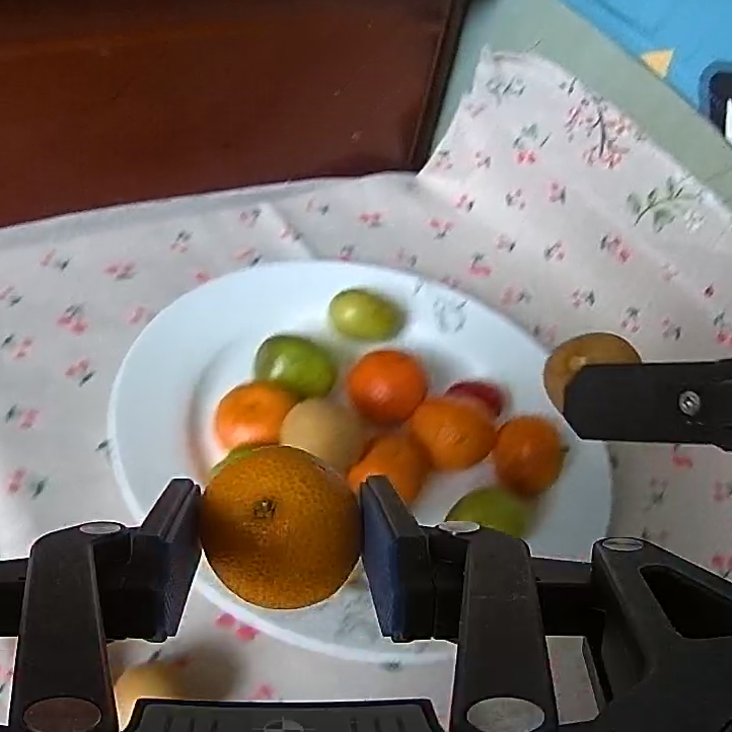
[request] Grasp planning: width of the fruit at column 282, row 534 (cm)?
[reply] 3.0cm
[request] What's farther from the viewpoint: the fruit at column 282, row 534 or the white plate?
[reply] The white plate
